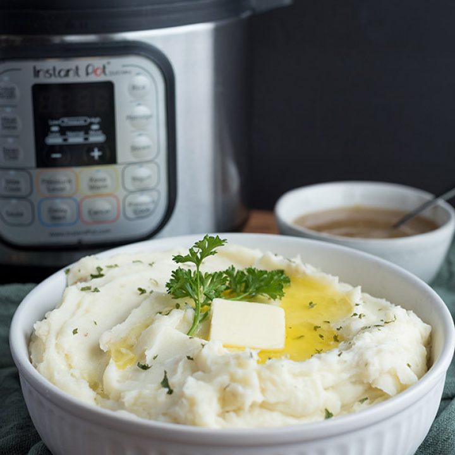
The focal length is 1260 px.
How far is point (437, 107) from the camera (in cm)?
89.6
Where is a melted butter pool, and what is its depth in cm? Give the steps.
Position in the image: (310, 318)
Opposite edges: (289, 357), (328, 284)
Apparent span = √((328 − 289)² + (357 − 284)²) = 83 px
True span ≈ 4.1 cm
Depth = focal length × true span / apparent span = 1260 × 4.1 / 83 = 62.2 cm
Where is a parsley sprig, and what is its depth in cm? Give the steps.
Position in the image: (220, 280)
Opposite edges: (170, 277), (287, 284)
Apparent span = √((287 − 170)² + (284 − 277)²) = 117 px
True span ≈ 5.8 cm
Depth = focal length × true span / apparent span = 1260 × 5.8 / 117 = 62.5 cm
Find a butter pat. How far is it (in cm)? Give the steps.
Position in the image: (248, 324)
Opposite edges: (212, 318), (285, 331)
Apparent span = √((285 − 212)² + (331 − 318)²) = 74 px
True span ≈ 3.5 cm
Depth = focal length × true span / apparent span = 1260 × 3.5 / 74 = 59.6 cm
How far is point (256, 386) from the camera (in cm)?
54.5
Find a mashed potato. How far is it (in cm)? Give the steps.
Position in the image: (206, 375)
Opposite edges: (33, 337), (424, 359)
Apparent span = √((424 − 33)² + (359 − 337)²) = 392 px
True span ≈ 18.2 cm
Depth = focal length × true span / apparent span = 1260 × 18.2 / 392 = 58.5 cm
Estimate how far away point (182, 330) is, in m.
0.604
